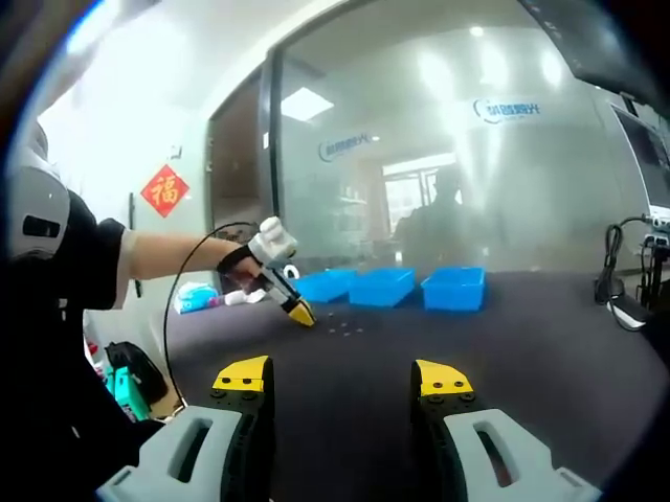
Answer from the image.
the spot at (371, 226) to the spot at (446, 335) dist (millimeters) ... 561
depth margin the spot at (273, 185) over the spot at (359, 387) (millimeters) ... 807
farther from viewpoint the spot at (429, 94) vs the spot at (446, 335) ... spot at (429, 94)
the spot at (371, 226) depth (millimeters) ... 791
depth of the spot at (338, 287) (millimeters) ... 575
